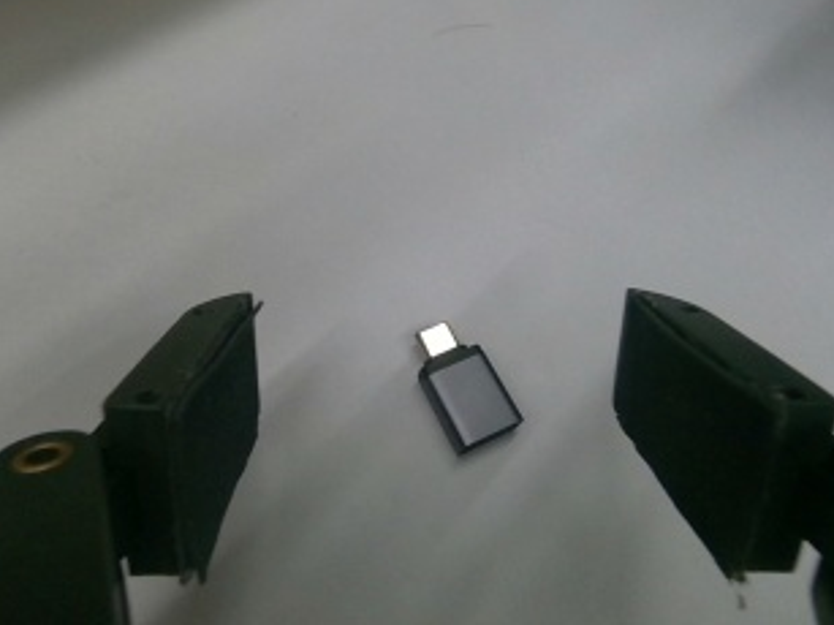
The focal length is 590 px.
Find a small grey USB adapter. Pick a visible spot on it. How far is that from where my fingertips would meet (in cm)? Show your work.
Where the fingertips would meet: at (432, 332), depth ≈ 11.2 cm
Small grey USB adapter: at (468, 395), depth ≈ 11.7 cm
Ahead = object depth - fingertip depth = 11.7 - 11.2 = 0.5 cm
Right of the fingertips ≈ 0.8 cm
Down from the fingertips ≈ 1.3 cm
Distance = √(ahead² + right² + down²) = √(0.5² + 0.8² + 1.3²) = 1.6 cm
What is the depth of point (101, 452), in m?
0.064
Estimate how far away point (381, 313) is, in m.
0.130
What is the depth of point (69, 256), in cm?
12.9
